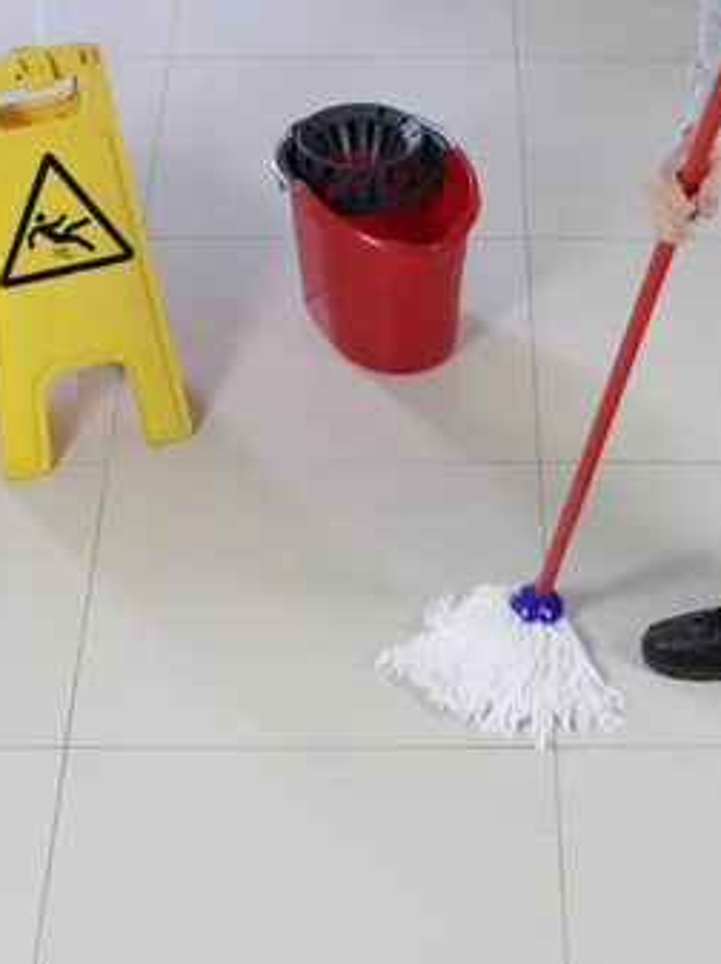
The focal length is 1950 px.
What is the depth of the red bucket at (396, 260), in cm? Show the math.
Opposite edges: (448, 149), (446, 360)
True span: about 23.8 cm
Span in the image = sqrt((448 - 446)^2 + (360 - 149)^2) = 211 px
Distance = focal length * true span / span in the image = 1950 * 23.8 / 211 = 220.0 cm
